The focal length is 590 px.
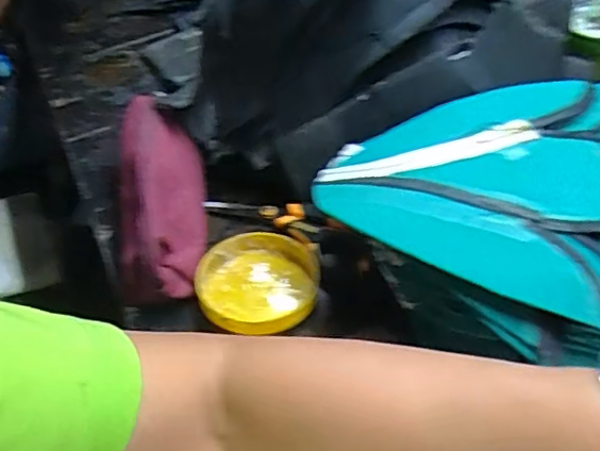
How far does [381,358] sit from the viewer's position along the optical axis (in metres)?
0.29

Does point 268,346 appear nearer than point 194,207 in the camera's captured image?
Yes

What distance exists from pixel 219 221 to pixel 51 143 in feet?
1.90

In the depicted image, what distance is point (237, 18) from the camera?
1.804 ft

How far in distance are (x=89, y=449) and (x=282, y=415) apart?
85 mm

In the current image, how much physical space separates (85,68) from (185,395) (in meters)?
0.67

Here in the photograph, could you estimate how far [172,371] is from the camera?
0.899 ft

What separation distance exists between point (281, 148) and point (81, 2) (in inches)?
23.71

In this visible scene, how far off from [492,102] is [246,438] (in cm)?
31.4

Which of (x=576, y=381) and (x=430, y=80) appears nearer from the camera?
(x=576, y=381)

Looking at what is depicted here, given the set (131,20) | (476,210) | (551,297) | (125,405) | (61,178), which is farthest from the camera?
(61,178)

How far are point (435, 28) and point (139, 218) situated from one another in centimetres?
29.2

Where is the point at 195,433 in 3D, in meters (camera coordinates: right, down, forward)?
(-0.048, 0.095, 0.273)

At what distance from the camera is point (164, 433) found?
264mm

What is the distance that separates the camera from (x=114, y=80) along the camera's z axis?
80.6 cm

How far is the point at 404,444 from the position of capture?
0.869 feet

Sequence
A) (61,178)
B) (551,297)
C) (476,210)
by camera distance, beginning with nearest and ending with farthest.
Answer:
(551,297) → (476,210) → (61,178)

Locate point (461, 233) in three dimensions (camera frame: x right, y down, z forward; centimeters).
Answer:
(10.2, 0.5, 37.7)

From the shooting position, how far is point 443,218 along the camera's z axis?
0.39 metres

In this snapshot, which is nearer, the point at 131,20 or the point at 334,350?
the point at 334,350

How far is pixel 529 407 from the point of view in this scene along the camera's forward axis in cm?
25.0

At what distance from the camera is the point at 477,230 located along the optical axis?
1.233 feet

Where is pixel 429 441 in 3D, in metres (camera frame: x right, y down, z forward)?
(0.057, 0.096, 0.263)
